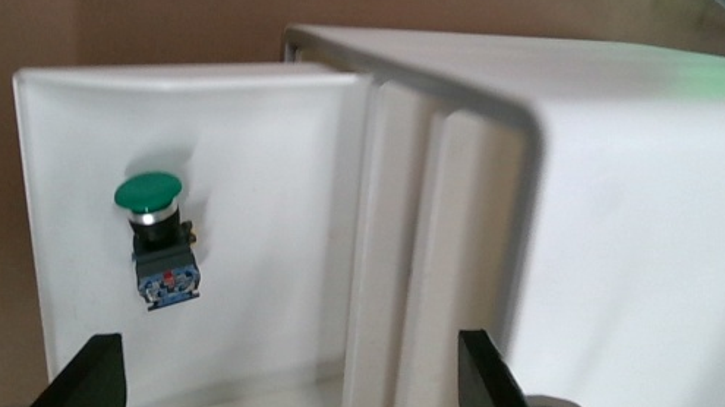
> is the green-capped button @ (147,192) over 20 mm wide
yes
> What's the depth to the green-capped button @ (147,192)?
That's 32 cm.
